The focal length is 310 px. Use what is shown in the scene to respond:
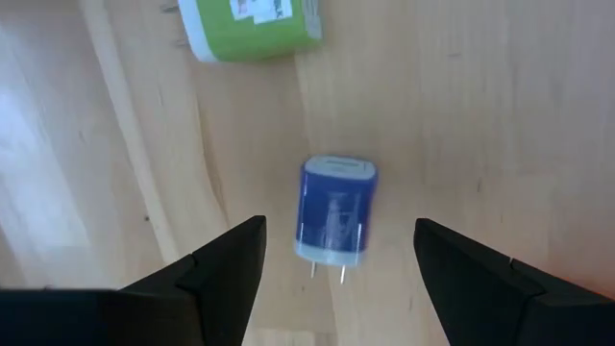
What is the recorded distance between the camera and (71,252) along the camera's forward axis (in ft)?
0.619

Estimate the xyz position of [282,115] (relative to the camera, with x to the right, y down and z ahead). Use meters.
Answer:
(-0.012, -0.026, 0.132)

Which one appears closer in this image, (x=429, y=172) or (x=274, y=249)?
(x=429, y=172)

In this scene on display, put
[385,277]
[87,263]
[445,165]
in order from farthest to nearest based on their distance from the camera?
[87,263] → [385,277] → [445,165]

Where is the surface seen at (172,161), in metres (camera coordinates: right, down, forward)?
(-0.067, -0.007, 0.152)

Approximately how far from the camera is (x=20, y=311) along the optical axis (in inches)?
1.40

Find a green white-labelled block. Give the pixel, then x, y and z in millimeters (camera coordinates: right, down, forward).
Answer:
[251, 27], at (-18, -44, 92)

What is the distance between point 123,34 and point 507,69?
0.515 ft

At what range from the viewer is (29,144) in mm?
169

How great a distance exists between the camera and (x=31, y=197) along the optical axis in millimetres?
182

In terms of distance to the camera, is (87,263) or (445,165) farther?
(87,263)

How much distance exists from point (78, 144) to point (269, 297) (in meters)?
0.129

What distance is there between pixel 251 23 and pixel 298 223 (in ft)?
0.223

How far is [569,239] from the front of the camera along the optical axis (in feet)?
0.398

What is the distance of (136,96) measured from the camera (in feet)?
0.475

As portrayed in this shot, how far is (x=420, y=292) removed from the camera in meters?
0.143

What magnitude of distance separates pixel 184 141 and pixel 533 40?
0.145 meters

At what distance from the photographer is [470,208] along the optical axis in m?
0.126
